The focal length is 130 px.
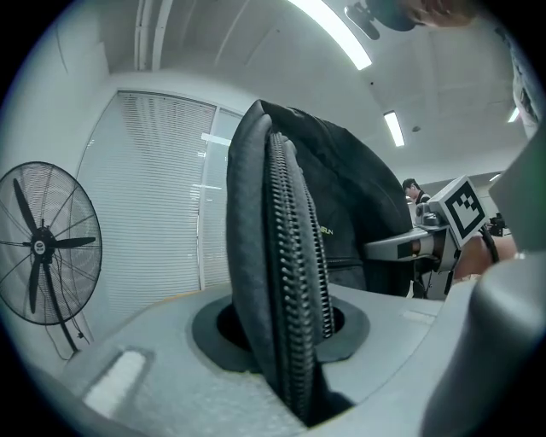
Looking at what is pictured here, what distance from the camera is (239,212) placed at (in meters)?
0.065

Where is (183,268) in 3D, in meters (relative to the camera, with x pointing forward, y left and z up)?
(0.779, 0.656, -0.373)

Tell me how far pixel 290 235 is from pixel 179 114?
1.455m

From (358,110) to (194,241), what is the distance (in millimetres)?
3111

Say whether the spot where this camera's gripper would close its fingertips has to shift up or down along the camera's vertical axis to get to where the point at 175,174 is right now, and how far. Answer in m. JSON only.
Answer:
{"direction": "up", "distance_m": 0.371}

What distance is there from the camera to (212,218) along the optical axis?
3.103 ft

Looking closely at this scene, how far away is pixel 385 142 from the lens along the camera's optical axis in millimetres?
1765

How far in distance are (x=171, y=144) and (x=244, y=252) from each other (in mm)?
1230

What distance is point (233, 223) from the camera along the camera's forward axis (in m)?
0.065

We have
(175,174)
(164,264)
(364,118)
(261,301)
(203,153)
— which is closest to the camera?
(261,301)

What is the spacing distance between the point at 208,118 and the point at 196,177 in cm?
63.2

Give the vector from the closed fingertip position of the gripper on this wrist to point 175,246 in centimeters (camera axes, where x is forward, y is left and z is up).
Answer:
(65.5, 71.1, -15.5)

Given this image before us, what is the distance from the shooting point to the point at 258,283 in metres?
0.057

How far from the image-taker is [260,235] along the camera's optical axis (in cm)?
6.4

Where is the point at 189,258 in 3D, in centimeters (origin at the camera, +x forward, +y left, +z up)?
(81.6, 62.1, -30.2)

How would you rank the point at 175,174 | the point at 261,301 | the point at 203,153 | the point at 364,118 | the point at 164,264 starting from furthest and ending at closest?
1. the point at 364,118
2. the point at 203,153
3. the point at 175,174
4. the point at 164,264
5. the point at 261,301

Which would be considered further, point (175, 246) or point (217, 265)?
point (217, 265)

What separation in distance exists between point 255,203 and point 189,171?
108.7cm

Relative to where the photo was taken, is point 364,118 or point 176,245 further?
point 364,118

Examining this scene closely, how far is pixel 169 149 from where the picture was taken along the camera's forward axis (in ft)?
2.523

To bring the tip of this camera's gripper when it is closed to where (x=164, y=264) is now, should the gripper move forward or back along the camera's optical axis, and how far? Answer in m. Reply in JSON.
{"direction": "forward", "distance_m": 0.589}

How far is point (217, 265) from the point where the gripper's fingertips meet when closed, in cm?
100.2

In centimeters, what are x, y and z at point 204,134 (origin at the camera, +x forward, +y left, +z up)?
(94.0, 62.4, 73.0)

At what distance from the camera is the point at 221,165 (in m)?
1.022

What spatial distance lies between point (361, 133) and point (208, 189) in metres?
2.600

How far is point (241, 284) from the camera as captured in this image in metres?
0.057

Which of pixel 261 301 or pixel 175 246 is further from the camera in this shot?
pixel 175 246
